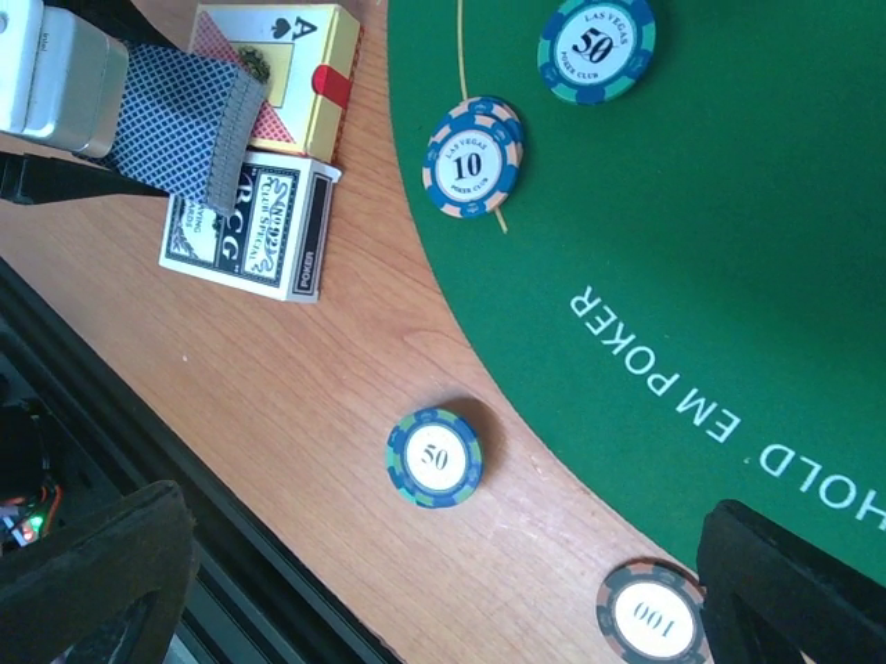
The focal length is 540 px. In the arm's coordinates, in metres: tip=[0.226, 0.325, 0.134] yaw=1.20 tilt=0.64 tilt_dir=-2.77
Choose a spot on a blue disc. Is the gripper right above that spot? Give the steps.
Blue disc: at (435, 457)
Where the gripper would land: (594, 425)
Gap right in the picture ≈ -0.060 m
Gap up in the picture ≈ -0.016 m
Picture right, in the arm's axes = (cos(yaw), sin(yaw)) = (cos(1.20), sin(1.20)) = (0.362, 0.932)
Picture up, in the arm's axes = (-sin(yaw), cos(yaw)) = (-0.932, 0.362)
Move = gap right × picture right + gap up × picture up = -0.060 × (0.362, 0.932) + (-0.016) × (-0.932, 0.362) = (-0.007, -0.062) m
New position = tip + move = (0.226, 0.325) + (-0.007, -0.062) = (0.219, 0.263) m
Distance to move = √((-0.007)² + (-0.062)²) = 0.062 m
Lined up (within 0.02 m)? 0.062 ≥ 0.02, so no
